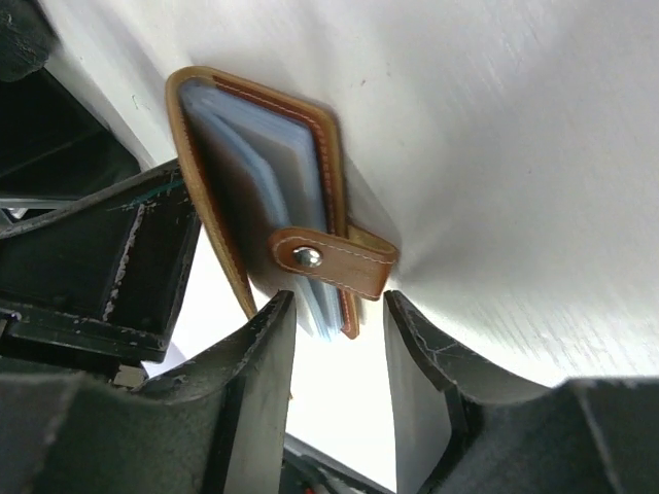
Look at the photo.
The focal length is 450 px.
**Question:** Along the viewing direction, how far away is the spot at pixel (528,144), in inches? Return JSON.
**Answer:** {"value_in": 3.4}

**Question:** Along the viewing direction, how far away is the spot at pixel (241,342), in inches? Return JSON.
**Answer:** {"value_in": 3.8}

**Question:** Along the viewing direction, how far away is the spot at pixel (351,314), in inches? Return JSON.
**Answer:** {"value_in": 7.1}

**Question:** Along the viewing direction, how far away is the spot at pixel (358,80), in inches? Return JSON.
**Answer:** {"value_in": 4.3}

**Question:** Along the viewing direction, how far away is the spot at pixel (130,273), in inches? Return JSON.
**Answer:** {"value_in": 6.6}

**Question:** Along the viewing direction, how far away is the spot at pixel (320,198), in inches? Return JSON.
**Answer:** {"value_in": 5.4}

